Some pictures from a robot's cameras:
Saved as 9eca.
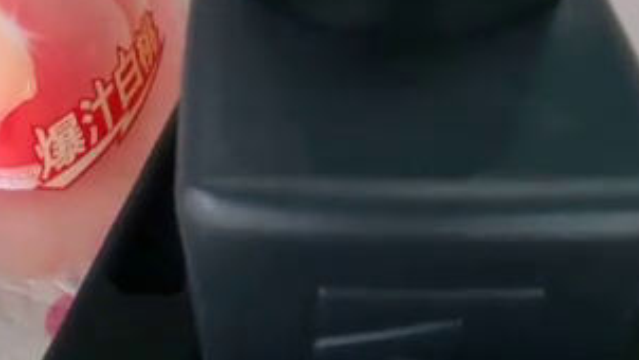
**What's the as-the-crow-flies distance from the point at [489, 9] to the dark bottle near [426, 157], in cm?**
~1.6 cm.

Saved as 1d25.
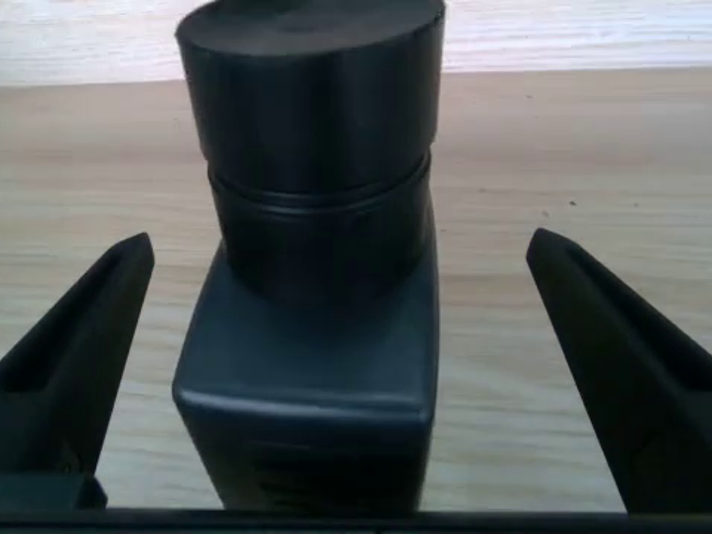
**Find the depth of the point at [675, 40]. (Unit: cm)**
~33.2 cm.

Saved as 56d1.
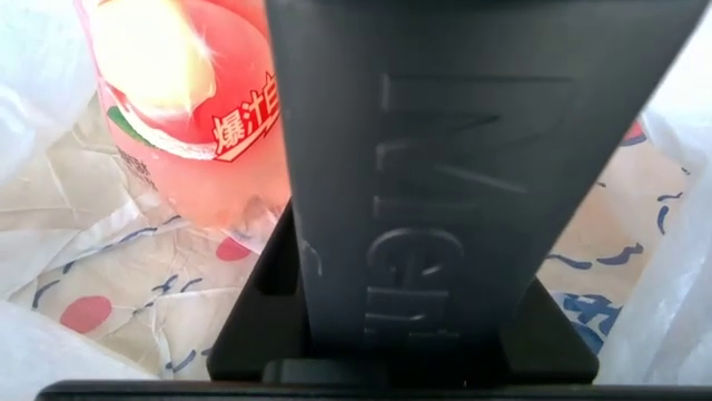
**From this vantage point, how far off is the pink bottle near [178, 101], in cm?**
~9.1 cm.

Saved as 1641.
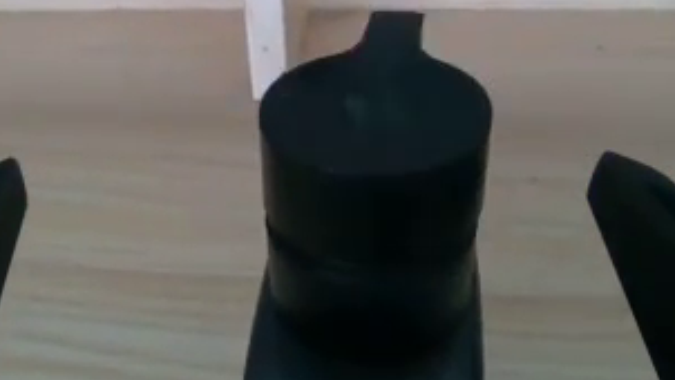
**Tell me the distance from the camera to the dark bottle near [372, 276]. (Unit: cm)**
~9.0 cm.

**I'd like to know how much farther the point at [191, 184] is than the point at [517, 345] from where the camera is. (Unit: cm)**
~6.7 cm.

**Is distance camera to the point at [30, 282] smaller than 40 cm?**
Yes.

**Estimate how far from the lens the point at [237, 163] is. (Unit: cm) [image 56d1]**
~11.3 cm.

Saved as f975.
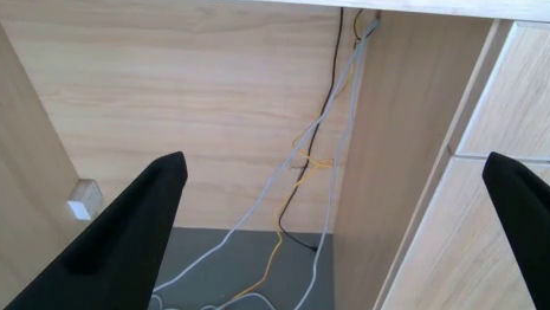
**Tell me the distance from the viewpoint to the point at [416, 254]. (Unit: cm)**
~44.7 cm.

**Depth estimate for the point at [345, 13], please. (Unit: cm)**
~75.7 cm.

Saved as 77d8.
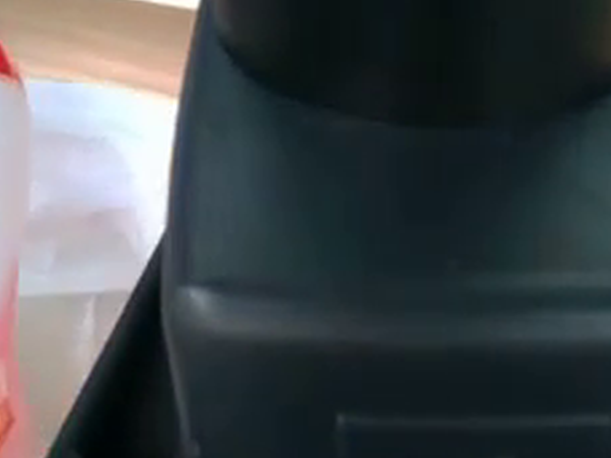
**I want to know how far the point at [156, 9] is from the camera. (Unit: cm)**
~52.3 cm.

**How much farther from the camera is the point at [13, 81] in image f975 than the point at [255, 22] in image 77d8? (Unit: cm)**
83.6 cm.

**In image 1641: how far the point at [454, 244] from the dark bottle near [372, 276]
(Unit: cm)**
~1.1 cm.

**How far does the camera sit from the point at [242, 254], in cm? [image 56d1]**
~12.2 cm.

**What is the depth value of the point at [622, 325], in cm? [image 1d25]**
~9.1 cm.

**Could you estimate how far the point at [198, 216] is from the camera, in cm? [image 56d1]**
~12.3 cm.

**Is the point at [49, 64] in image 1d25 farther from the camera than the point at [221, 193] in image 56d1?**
Yes.

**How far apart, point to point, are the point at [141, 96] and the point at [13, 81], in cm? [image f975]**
~24.3 cm.

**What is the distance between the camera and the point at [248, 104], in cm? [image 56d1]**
~10.2 cm.

